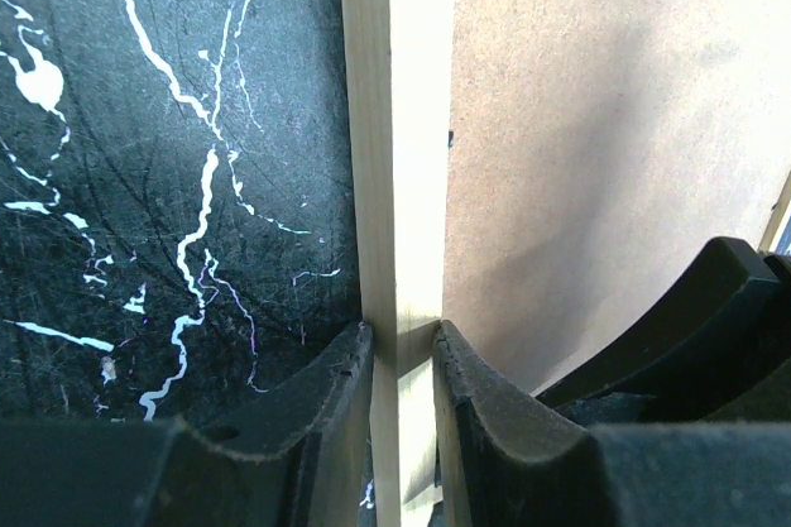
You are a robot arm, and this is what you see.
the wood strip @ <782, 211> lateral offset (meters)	right 0.26
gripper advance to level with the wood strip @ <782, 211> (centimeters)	18
